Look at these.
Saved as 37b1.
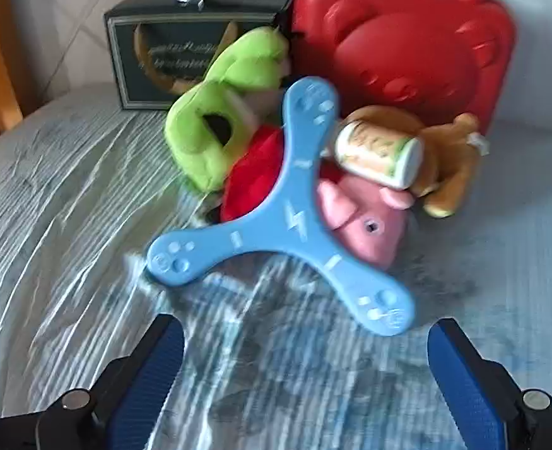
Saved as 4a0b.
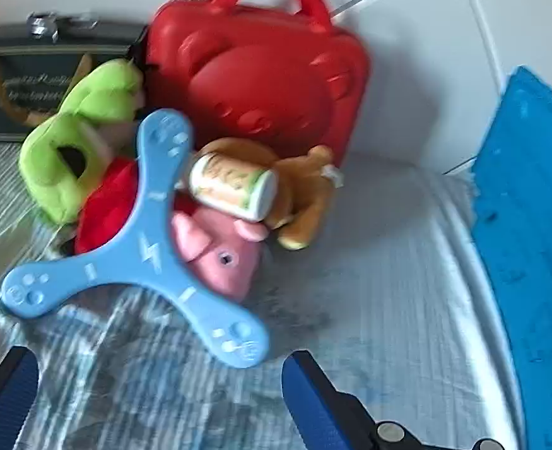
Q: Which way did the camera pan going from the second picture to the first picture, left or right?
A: left
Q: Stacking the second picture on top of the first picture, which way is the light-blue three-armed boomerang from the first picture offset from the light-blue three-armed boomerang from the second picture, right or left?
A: right
